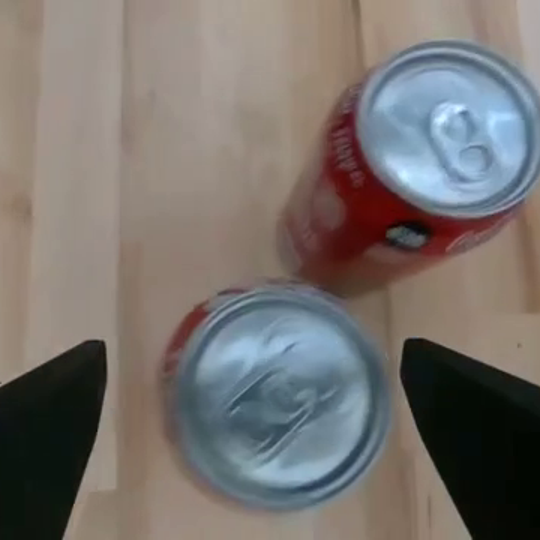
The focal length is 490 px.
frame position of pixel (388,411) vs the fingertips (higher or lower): lower
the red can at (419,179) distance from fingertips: 6.9 centimeters
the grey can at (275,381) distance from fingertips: 1.6 centimeters
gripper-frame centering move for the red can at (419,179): 4.6 centimeters to the right / 3.2 centimeters up
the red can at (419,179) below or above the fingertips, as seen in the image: above
